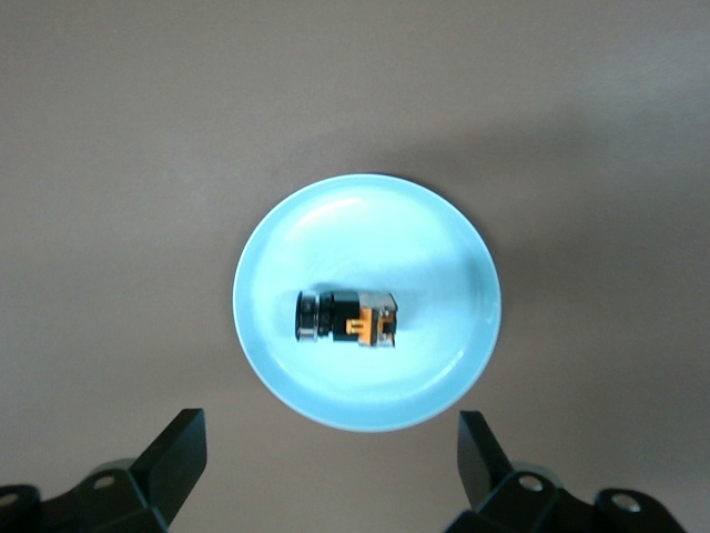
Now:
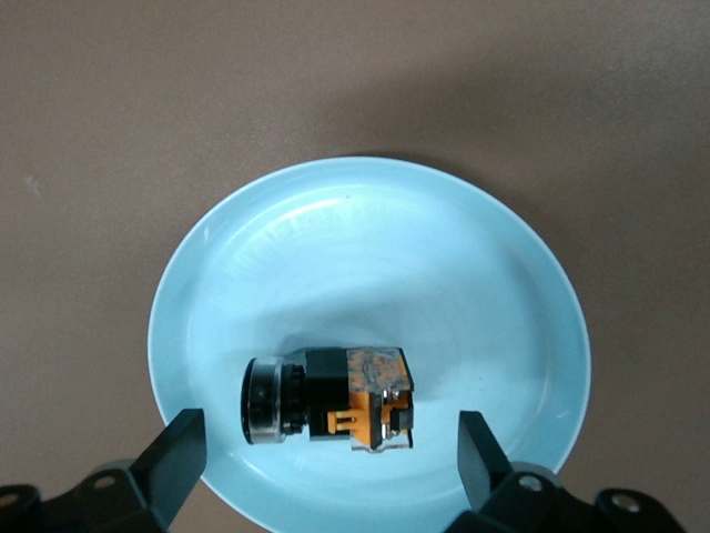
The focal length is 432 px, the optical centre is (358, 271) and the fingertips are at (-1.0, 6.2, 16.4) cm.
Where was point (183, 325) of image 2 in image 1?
[256, 271]
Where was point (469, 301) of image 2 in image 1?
[433, 267]
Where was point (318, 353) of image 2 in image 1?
[340, 292]
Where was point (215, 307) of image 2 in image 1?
[277, 261]
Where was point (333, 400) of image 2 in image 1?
[350, 312]
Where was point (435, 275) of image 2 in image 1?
[414, 249]
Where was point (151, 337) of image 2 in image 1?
[236, 278]
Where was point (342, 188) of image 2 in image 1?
[362, 192]
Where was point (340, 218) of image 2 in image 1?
[359, 210]
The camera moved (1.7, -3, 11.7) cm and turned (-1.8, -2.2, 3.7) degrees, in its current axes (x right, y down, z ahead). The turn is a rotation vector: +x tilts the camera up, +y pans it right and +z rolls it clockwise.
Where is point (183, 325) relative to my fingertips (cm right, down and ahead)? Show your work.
Same point in image 1: (256, 271)
Lens distortion: small
Corrected for the turn = (256, 271) rotated by (1.8, 2.2, -3.7) degrees = (273, 263)
Shift in x = 273 - 183 = 90 px
Pixels from centre = 273 - 358 = -85 px
Depth = (focal length × move right - pixels from centre × move ahead) / shift = (432 × 1.7 - (-85) × 11.7) / 90 = (734.4 - (-994.5)) / 90 = 1728.9 / 90 = 19.2 cm
Right of the camera = (x - centre x) × depth / focal length = (183 - 358) × 19.2 / 432 = -7.8 cm
Down from the camera = (y - centre y) × depth / focal length = (325 - 271) × 19.2 / 432 = 2.4 cm
From the fingertips = (right, down, depth) - fingertips = (-7.8, 2.4, 19.2) - (-1.0, 6.2, 16.4) = (-6.8, -3.8, 2.8) cm
Is that point where the fingertips would close? no
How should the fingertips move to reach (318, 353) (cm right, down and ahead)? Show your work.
Same point in image 1: (340, 292)
Lens distortion: small
Corrected for the turn = (340, 292) rotated by (1.8, 2.2, -3.7) degrees = (358, 279)
Shift in y = 279 - 353 = -74 px
Pixels from centre = 279 - 271 = 8 px
Depth = (focal length × move down - pixels from centre × move ahead) / shift = (432 × (-3) - 8 × 11.7) / (-74) = (-1296 - 93.6) / (-74) = -1389.6 / (-74) = 18.8 cm
Right of the camera = (x - centre x) × depth / focal length = (318 - 358) × 18.8 / 432 = -1.7 cm
Down from the camera = (y - centre y) × depth / focal length = (353 - 271) × 18.8 / 432 = 3.6 cm
From the fingertips = (right, down, depth) - fingertips = (-1.7, 3.6, 18.8) - (-1.0, 6.2, 16.4) = (-0.7, -2.6, 2.4) cm
Is that point where the fingertips would close? no
